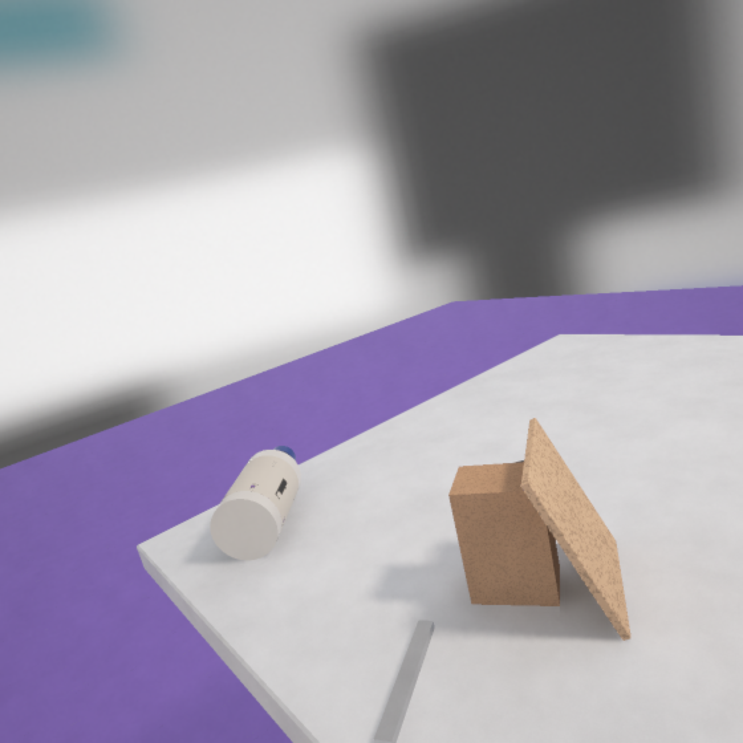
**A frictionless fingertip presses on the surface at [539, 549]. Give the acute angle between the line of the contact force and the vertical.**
90°

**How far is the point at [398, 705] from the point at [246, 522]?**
23 cm

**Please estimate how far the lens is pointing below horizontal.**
14°

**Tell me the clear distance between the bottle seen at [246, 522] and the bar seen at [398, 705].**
17 cm

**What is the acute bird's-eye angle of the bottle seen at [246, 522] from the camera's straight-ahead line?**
7°

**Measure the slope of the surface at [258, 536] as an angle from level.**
90°

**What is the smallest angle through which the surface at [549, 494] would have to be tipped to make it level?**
68°

